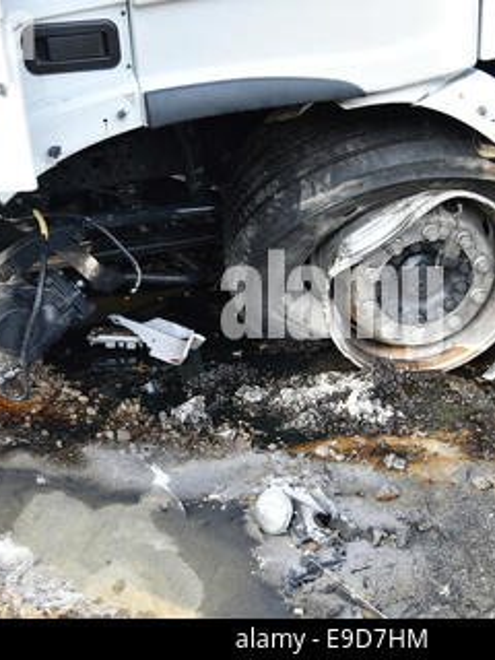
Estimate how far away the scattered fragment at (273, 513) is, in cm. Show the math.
Opposite edges: (273, 485), (273, 535)
Physical size ≈ 15.9 cm
Apparent size = 535 - 485 = 50 px
Focal length ≈ 990 px
Distance from the camera = focal length · physical size / apparent size = 990 · 15.9 / 50 = 314.8 cm
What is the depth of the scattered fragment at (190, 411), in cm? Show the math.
Opposite edges: (170, 413), (208, 414)
Physical size ≈ 14.6 cm
Apparent size = √((208 - 170)² + (414 - 413)²) = 38 px
Distance from the camera = focal length · physical size / apparent size = 990 · 14.6 / 38 = 380.4 cm
